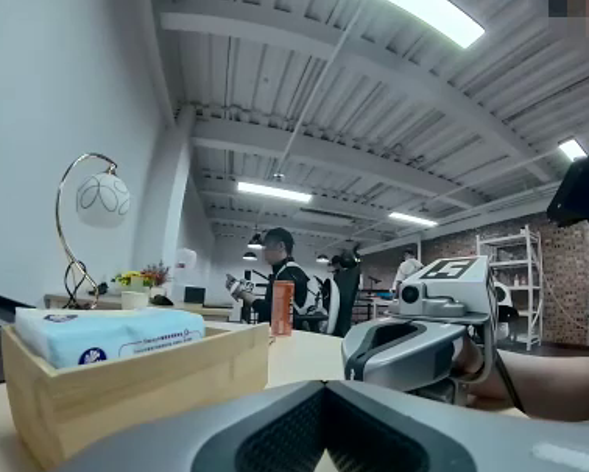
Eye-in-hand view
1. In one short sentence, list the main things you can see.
There is a wooden box holding a blue and white pack, an orange cylinder, a lamp with a round shade, flowers, grey gripper devices, a shelf and people in the background.
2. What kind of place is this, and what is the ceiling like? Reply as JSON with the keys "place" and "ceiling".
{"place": "large indoor workspace", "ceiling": "pale, with exposed beams and bright lights"}
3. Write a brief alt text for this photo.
Gripper's view across a desk in a workshop
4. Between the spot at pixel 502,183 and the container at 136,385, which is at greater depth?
The spot at pixel 502,183 is the farther one.
